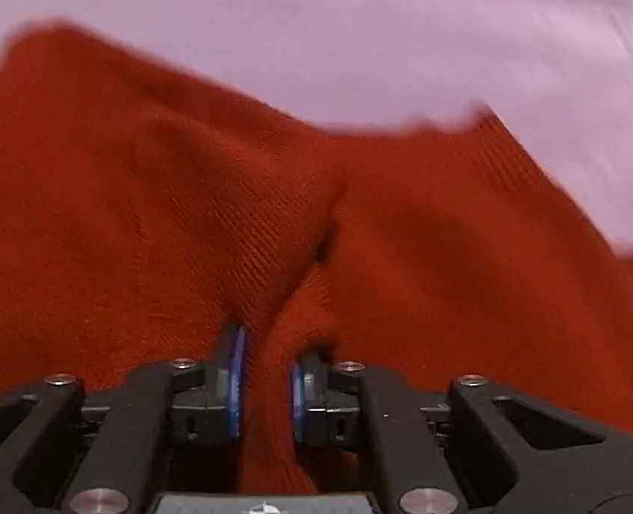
nearer the camera, pixel (565, 268) or pixel (554, 60) ... pixel (565, 268)
nearer the camera, pixel (598, 187) or pixel (425, 22) ... pixel (598, 187)
nearer the camera, pixel (362, 380) or pixel (375, 228) ... pixel (362, 380)
pixel (146, 19) distance to camera ... 41.2 centimetres
